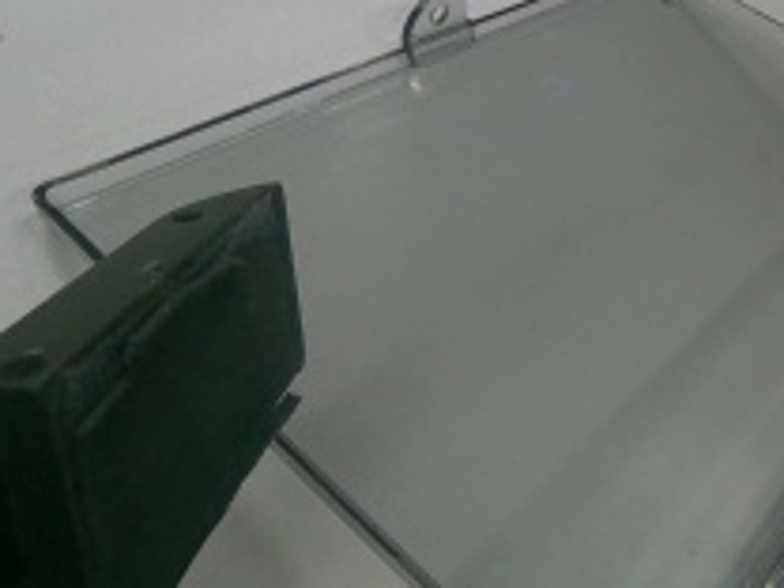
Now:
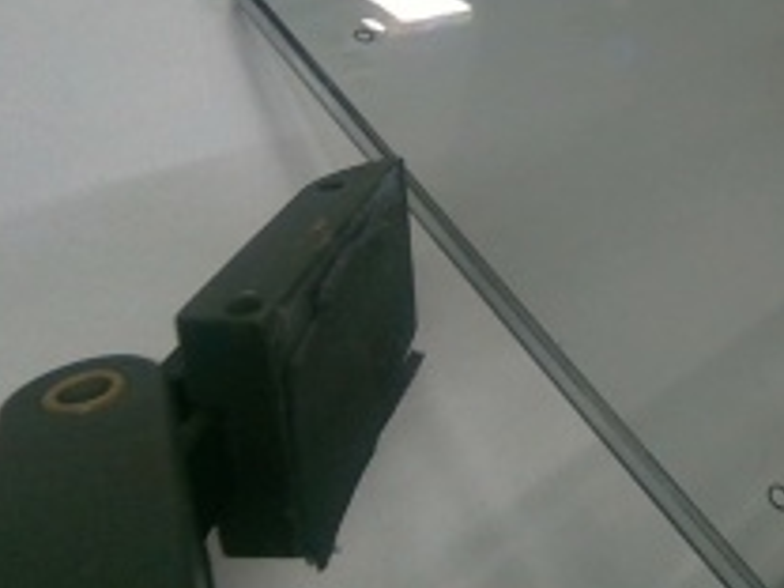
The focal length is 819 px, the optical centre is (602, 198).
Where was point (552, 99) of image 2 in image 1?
[387, 238]
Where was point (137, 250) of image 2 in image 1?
out of view
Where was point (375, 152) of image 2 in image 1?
hidden
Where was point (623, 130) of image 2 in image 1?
[464, 250]
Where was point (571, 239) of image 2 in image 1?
[418, 373]
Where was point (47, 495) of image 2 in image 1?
on the gripper
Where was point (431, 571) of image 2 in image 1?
out of view
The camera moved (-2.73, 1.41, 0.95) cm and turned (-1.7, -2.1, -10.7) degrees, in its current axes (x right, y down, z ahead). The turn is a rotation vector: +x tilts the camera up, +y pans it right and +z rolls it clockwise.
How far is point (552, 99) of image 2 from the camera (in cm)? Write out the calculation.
Match in image 1: (387, 238)
Lens distortion: small
With the camera's turn undone = (387, 238) rotated by (1.7, 2.1, 10.7) degrees = (417, 176)
Shift in x = 417 - 552 = -135 px
Pixels from centre = 417 - 602 = -185 px
Depth = (focal length * move right - pixels from centre * move ahead) / shift = (819 * (-2.73) - (-185) * 0.95) / (-135) = (-2235.87 - (-175.75)) / (-135) = -2060.12 / (-135) = 15.3 cm
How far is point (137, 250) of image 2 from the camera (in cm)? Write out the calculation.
Match in image 1: out of view, so can't triangulate
Depth by eye ~ 10.2 cm
